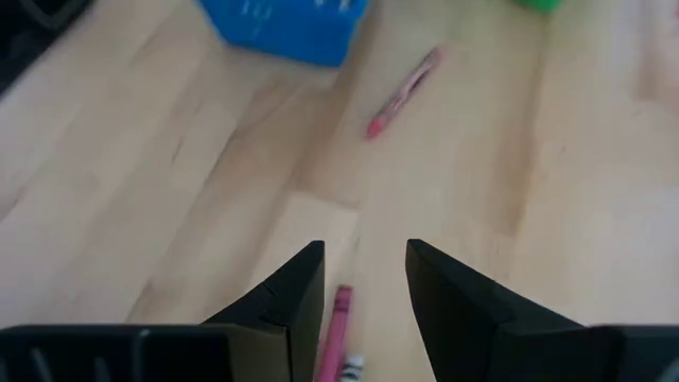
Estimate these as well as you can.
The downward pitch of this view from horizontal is 66°.
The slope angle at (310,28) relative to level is 80°.
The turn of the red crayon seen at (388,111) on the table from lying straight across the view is 54°.
